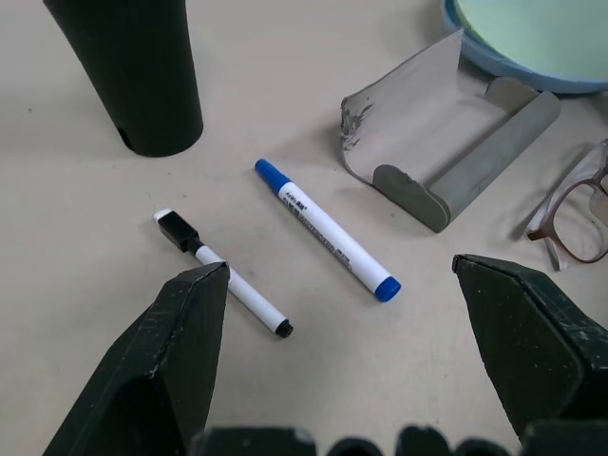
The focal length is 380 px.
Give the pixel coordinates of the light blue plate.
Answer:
(518, 69)

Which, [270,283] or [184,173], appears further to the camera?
[184,173]

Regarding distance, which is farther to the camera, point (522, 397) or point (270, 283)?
point (270, 283)

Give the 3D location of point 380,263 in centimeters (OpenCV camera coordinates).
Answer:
(4.2, 1.8, 20.6)

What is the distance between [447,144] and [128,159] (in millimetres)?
216

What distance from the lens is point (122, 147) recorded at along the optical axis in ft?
0.814

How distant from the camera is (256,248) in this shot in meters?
0.207

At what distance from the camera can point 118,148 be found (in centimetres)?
24.7

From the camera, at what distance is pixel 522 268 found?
8.0 cm

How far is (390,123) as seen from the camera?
0.874 feet

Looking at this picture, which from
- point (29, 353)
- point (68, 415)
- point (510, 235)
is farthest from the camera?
point (510, 235)

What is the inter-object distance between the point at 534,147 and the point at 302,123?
167 millimetres

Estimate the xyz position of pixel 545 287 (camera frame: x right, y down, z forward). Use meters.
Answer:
(0.048, 0.011, 0.073)

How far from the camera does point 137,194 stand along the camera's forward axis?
0.227 metres

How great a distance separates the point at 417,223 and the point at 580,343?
166mm

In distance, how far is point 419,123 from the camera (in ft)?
0.891

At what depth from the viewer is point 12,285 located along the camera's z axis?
0.617 feet
